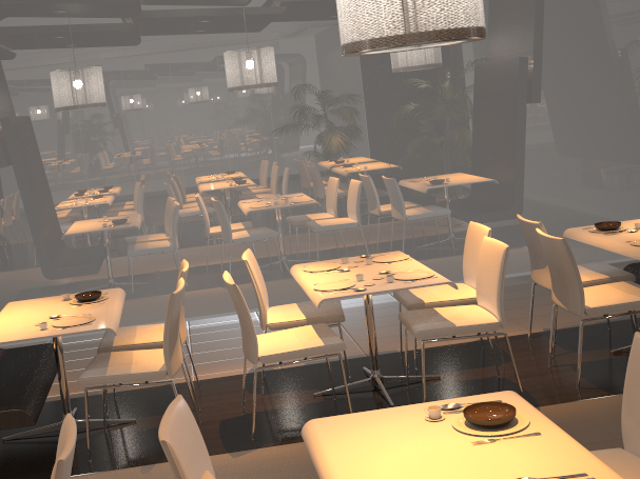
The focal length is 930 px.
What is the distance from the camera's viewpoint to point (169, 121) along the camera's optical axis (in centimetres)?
765

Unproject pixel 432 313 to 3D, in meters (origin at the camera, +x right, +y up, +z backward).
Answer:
(0.66, -0.43, -5.63)

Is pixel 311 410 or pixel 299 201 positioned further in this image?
pixel 299 201

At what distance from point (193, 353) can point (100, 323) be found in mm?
2051

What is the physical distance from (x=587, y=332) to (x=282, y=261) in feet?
8.49

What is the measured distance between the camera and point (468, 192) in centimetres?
816

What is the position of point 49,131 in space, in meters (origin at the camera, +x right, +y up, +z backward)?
(-2.23, 0.89, -7.50)

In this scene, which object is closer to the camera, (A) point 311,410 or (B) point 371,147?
(A) point 311,410

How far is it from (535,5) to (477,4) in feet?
14.5

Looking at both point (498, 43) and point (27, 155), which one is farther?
point (498, 43)

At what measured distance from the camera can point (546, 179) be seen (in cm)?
825

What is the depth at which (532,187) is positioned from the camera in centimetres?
825

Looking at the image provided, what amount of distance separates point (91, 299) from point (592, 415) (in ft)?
9.68

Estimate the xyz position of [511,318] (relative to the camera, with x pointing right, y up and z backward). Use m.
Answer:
(1.43, -0.59, -7.17)

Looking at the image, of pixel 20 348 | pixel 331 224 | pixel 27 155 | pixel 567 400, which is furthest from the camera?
pixel 331 224

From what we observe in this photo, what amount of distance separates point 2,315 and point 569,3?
5.39m

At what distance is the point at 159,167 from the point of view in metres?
7.69

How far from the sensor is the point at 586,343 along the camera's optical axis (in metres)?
6.34

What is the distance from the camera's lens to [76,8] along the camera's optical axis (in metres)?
7.40

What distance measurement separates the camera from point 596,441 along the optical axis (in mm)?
4733

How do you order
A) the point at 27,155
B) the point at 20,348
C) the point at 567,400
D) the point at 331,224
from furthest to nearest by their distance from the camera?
the point at 331,224 → the point at 27,155 → the point at 20,348 → the point at 567,400

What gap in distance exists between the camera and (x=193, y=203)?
25.5 feet

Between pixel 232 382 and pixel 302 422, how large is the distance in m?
1.00
